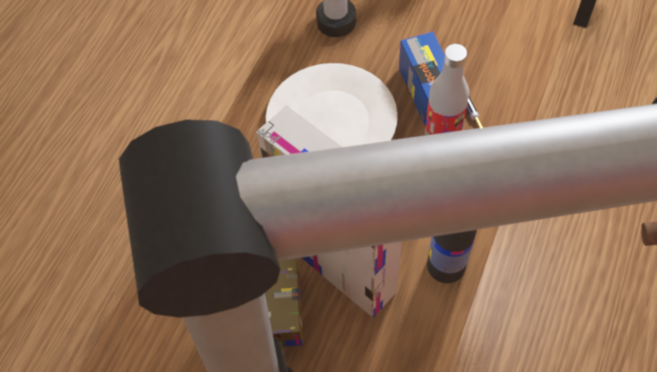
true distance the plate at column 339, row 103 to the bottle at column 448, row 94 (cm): 25
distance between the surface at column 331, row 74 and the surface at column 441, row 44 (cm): 21
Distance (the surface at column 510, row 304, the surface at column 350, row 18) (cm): 101
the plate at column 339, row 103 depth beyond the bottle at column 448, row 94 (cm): 19
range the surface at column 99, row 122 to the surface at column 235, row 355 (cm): 181
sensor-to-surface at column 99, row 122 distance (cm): 239
